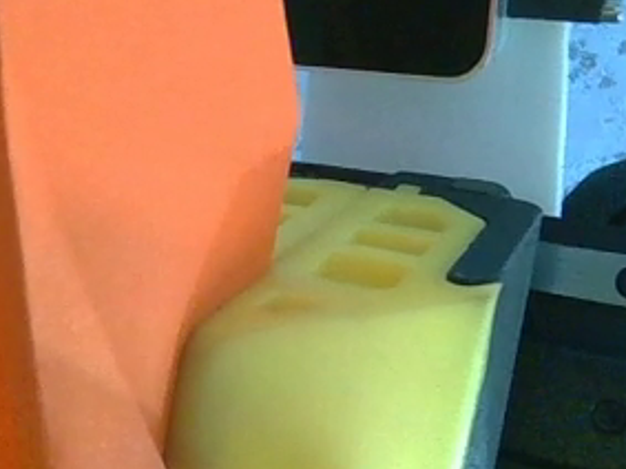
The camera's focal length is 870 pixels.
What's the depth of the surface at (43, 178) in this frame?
6.6 cm

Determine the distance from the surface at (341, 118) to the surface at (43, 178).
11.0 cm

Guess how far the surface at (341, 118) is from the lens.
17.1 cm

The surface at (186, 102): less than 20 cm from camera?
Yes

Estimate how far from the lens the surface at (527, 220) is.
13.3 cm

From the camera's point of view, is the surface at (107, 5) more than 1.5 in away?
Yes

